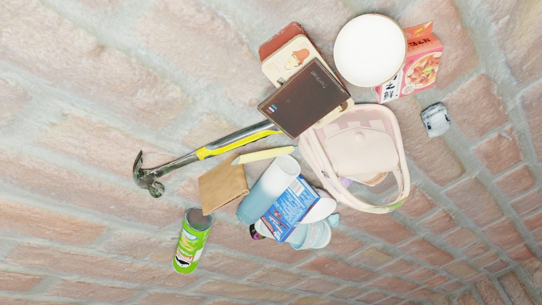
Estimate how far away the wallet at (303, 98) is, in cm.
62.3
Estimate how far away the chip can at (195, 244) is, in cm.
100.7
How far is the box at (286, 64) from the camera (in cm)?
64.8
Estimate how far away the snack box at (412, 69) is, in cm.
71.0
